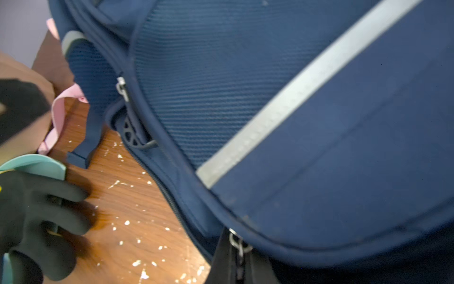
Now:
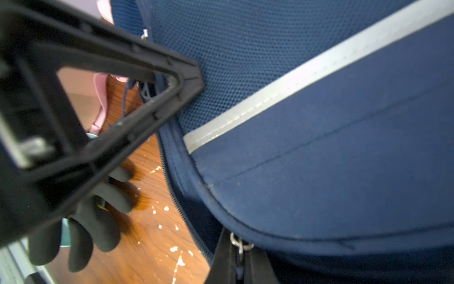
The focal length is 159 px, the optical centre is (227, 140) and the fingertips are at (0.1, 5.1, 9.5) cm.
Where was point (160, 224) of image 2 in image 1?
[121, 240]
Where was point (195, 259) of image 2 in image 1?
[159, 269]
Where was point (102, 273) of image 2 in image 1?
out of view
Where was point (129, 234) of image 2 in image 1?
[87, 257]
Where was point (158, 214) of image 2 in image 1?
[119, 230]
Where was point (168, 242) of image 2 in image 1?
[130, 258]
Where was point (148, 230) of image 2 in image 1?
[108, 248]
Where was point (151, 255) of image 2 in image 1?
[112, 275]
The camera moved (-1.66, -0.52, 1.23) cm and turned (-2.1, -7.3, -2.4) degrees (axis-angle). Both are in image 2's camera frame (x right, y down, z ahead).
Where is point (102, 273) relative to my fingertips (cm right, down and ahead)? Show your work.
Same point in image 1: out of view, so can't triangulate
Estimated depth ≈ 22.7 cm
Right of the camera ≈ -17.9 cm
Down from the camera ≈ 17.8 cm
From the fingertips = (right, down, depth) - fingertips = (-17.9, 17.8, 22.7) - (0.1, 5.1, 9.5) = (-18.0, 12.7, 13.2) cm
Between the fingers? no
